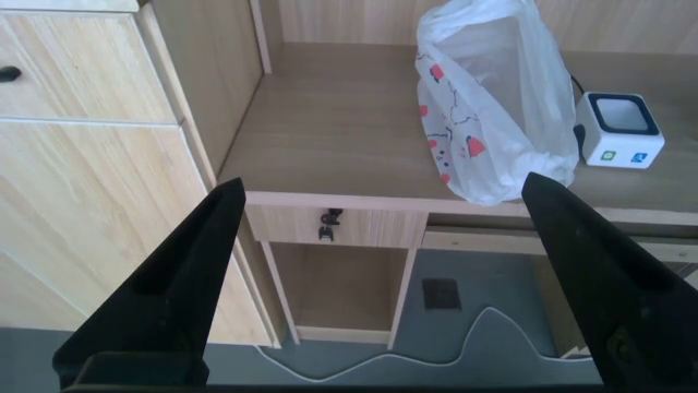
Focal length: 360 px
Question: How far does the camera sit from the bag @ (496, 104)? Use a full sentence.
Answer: The bag @ (496, 104) lies at roughly 0.443 m from the camera.

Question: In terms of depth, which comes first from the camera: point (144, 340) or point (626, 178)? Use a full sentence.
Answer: For point (144, 340) versus point (626, 178), closer to the camera is point (144, 340).

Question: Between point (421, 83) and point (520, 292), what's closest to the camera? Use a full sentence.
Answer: From the camera's viewpoint, the closer of point (421, 83) and point (520, 292) is point (421, 83).

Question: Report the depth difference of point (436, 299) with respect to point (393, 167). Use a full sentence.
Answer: Measured from the camera, point (436, 299) sits behind point (393, 167) by 0.555 m.

